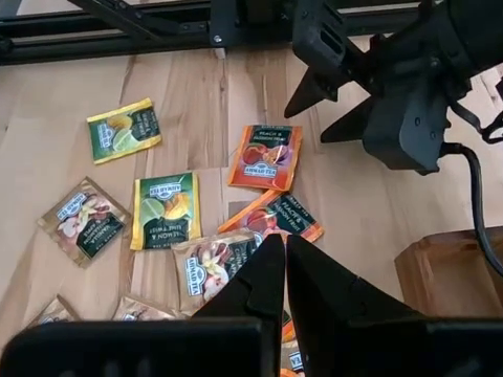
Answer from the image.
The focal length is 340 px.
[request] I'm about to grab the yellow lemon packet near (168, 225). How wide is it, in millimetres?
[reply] 63 mm.
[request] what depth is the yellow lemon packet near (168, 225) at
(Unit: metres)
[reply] 0.323 m.
